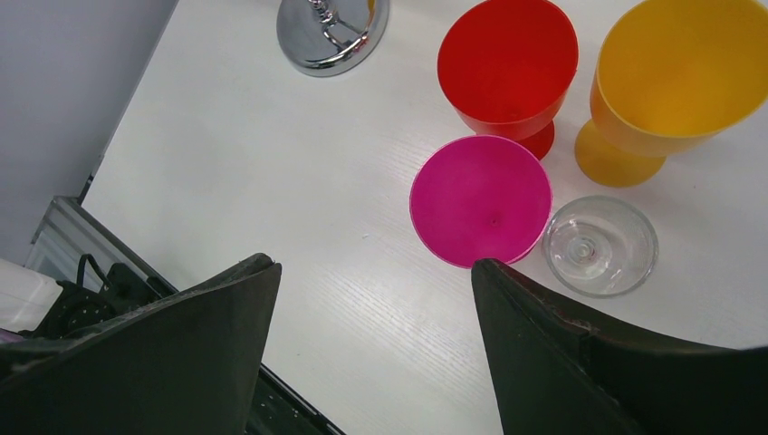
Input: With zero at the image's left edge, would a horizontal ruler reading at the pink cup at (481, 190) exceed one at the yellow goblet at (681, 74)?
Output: no
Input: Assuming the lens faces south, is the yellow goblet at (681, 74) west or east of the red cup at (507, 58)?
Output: west
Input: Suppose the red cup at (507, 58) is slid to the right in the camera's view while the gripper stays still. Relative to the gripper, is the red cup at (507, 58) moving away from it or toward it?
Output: away from it
